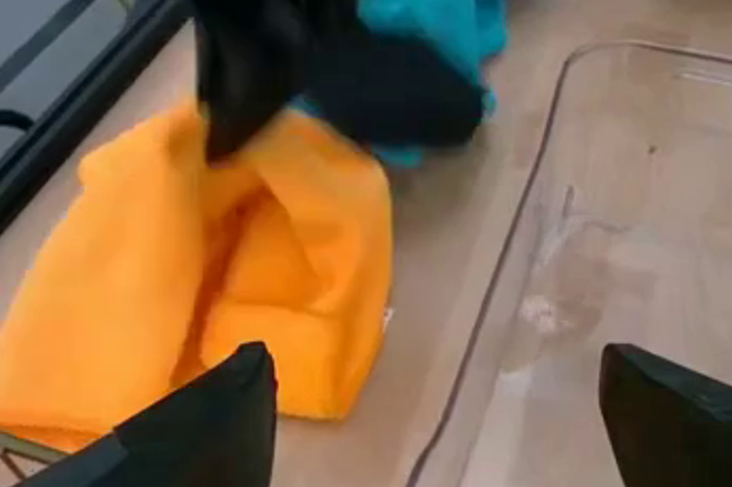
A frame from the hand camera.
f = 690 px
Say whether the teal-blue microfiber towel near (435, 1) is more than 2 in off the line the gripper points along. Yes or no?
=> Yes.
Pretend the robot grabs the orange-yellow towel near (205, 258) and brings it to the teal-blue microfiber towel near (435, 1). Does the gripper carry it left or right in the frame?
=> Right.
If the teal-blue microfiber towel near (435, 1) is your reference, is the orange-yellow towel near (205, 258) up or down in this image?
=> Down.
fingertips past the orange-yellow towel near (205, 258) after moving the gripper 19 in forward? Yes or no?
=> Yes.
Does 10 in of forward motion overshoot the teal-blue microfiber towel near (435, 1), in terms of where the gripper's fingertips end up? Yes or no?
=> No.
